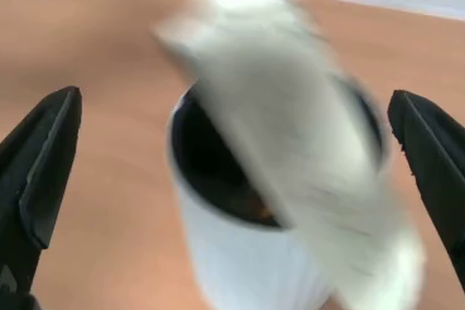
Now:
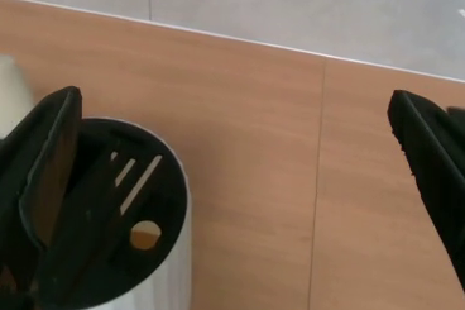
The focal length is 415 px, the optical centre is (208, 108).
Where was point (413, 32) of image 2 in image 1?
out of view
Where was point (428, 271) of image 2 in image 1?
out of view
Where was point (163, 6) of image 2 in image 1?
out of view
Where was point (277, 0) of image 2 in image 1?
out of view
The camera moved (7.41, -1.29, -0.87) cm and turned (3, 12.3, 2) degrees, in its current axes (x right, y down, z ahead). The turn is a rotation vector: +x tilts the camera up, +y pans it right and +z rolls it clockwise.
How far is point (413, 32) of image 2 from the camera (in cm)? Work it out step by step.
Same point in image 1: out of view, so can't triangulate
Depth by eye ~ 58.9 cm
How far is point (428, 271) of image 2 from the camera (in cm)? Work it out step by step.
Same point in image 1: out of view, so can't triangulate
Depth by eye ~ 42.0 cm
